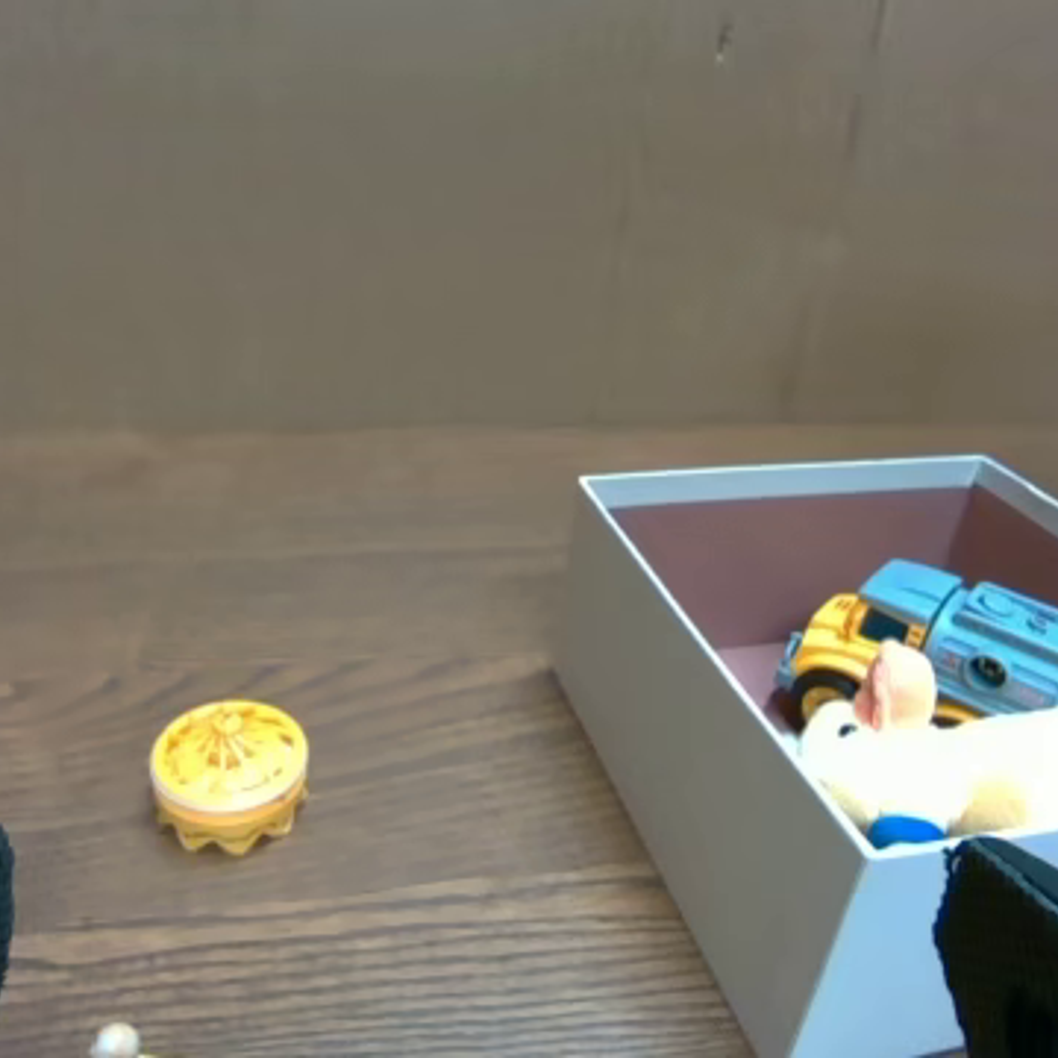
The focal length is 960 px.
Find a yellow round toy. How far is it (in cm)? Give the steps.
Pixel: (233, 747)
Endpoints: (151, 777), (304, 777)
Span in pixels = 304 - 151 = 153 px
Actual span ~ 4.9 cm
Distance from the camera = focal length * actual span / span in pixels = 960 * 4.9 / 153 = 30.7 cm
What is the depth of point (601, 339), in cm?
62.1
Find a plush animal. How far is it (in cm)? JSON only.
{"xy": [1030, 768], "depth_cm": 28.8}
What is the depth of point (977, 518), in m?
0.41
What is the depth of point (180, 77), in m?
0.50
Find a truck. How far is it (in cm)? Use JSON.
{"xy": [1018, 650], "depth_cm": 33.0}
